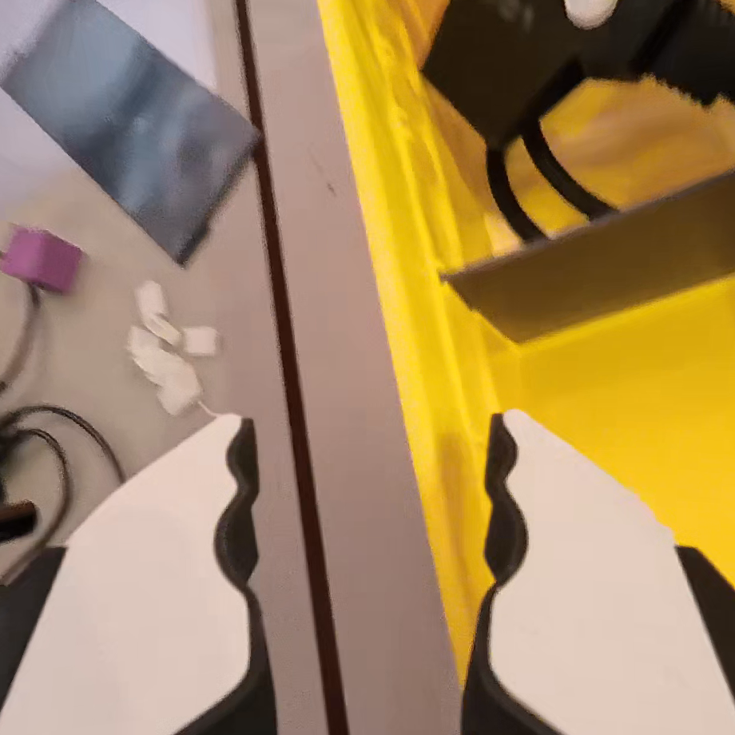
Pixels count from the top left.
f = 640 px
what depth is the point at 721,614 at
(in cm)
The camera is 7.5 cm from the point at 721,614.
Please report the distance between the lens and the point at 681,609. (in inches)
Depth: 3.0 in.
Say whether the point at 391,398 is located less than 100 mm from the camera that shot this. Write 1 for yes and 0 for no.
0
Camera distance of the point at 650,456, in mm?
Estimated at 206 mm.
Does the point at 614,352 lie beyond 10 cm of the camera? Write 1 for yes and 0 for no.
1
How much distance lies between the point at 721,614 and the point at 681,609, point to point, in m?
Looks like 0.005 m.
